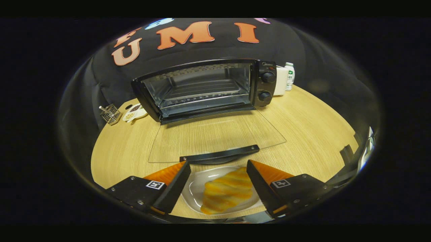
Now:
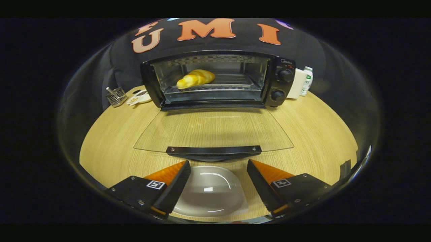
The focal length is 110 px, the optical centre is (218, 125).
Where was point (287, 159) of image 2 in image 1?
[282, 151]
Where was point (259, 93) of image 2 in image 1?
[247, 96]
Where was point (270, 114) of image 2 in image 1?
[261, 113]
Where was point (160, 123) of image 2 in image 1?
[163, 136]
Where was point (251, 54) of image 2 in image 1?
[236, 63]
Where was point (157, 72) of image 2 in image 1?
[149, 88]
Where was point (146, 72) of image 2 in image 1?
[138, 88]
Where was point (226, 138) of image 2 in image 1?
[226, 142]
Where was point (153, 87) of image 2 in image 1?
[148, 103]
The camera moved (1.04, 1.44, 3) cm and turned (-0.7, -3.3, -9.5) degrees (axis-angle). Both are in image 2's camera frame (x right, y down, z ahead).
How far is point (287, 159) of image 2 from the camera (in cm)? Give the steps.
Same point in image 1: (282, 151)
Lens distortion: too large to triangulate
Estimated depth ≈ 18.4 cm
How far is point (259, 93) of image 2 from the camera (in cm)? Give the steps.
Same point in image 1: (247, 96)
Lens distortion: too large to triangulate
Estimated depth ≈ 25.5 cm
